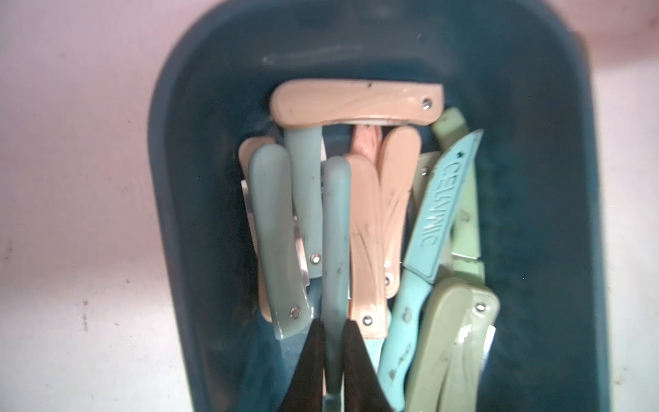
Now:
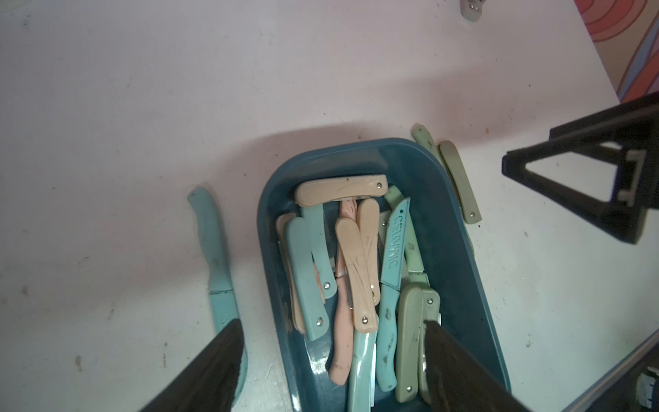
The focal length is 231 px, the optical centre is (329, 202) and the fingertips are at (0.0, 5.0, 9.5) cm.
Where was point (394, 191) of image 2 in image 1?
[453, 118]
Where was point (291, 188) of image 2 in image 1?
[266, 92]
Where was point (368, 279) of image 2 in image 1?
[382, 259]
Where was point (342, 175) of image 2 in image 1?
[361, 78]
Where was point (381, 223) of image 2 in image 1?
[420, 172]
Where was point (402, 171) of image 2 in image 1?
[473, 83]
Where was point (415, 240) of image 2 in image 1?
[475, 206]
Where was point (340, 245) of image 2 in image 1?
[341, 200]
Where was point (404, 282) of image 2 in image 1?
[443, 271]
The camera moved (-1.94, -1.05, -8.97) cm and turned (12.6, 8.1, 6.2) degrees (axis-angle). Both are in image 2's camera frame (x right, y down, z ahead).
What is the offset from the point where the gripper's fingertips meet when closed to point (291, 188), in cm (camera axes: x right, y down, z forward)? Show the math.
Match in image 1: (266, 92)
Lens distortion: small
Corrected for the turn = (266, 92) rotated by (-12.6, -8.1, -6.2) degrees = (227, 154)
Disparity in x = 227 - 291 = -64 px
Pixels from centre = 227 - 329 = -102 px
Depth = (focal length * move right - pixels from centre * move ahead) / disparity = (231 * (-1.94) - (-102) * (-8.97)) / (-64) = (-448.14 - 914.94) / (-64) = -1363.08 / (-64) = 21.3 cm
Right of the camera = (x - centre x) * depth / focal length = (291 - 329) * 21.3 / 231 = -3.5 cm
Down from the camera = (y - centre y) * depth / focal length = (188 - 202) * 21.3 / 231 = -1.3 cm
From the fingertips = (right, down, depth) - fingertips = (-3.5, -1.3, 21.3) - (0.0, 5.0, 9.5) = (-3.5, -6.3, 11.8) cm
Would closing now pinch that exact spot? no
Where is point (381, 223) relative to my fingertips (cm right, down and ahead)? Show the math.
Match in image 1: (420, 172)
Lens distortion: small
Corrected for the turn = (420, 172) rotated by (-12.6, -8.1, -6.2) degrees = (383, 216)
Disparity in y = 216 - 223 = -7 px, too small to triangulate
Depth ~ 23.7 cm
Right of the camera ~ 5.4 cm
Down from the camera ~ 2.0 cm
From the fingertips = (right, down, depth) - fingertips = (5.4, 2.0, 23.7) - (0.0, 5.0, 9.5) = (5.4, -3.0, 14.2) cm
Would closing now pinch that exact spot? no
